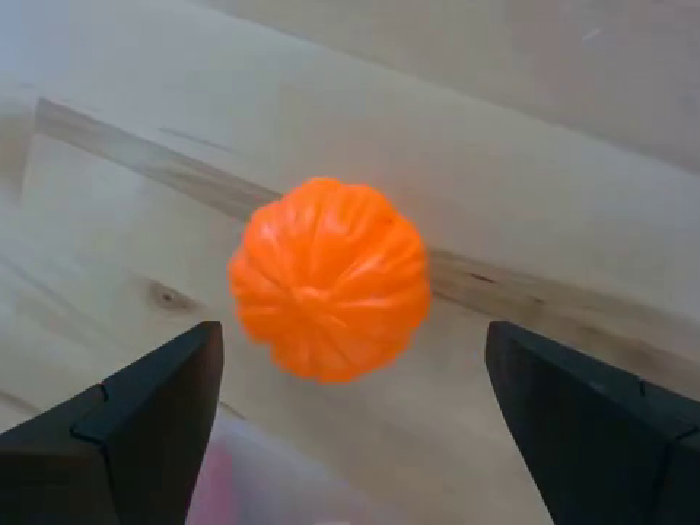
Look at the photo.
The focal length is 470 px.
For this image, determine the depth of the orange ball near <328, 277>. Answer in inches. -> ~4.4 in.
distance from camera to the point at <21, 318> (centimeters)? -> ~17.8 cm.
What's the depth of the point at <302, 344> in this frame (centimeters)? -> ~11.5 cm.
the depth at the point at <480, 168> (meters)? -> ~0.135 m.
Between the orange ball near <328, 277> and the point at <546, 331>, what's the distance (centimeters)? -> ~6.8 cm.
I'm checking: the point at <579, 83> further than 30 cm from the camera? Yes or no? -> No.
